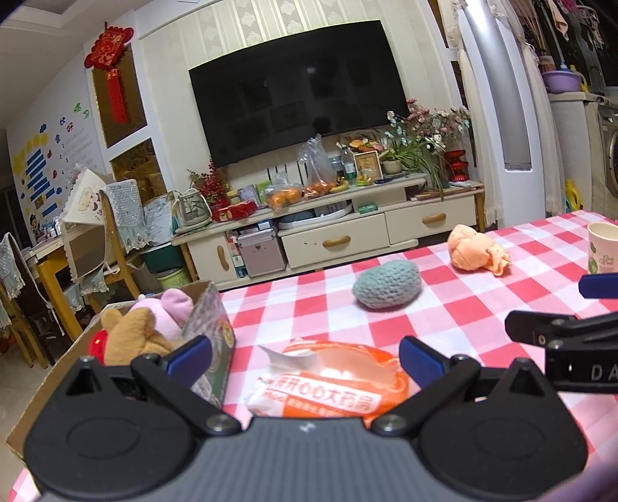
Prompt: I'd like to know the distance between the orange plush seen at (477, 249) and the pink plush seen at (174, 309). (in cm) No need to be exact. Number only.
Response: 42

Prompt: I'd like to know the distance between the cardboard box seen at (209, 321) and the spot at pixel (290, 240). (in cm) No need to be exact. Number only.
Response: 111

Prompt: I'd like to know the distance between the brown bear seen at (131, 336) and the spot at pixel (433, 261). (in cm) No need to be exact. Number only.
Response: 45

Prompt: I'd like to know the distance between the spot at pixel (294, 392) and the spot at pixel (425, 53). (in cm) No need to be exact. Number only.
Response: 186

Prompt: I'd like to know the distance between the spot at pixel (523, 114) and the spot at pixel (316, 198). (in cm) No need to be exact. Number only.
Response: 117

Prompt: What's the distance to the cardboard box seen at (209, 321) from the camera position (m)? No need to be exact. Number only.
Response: 0.30

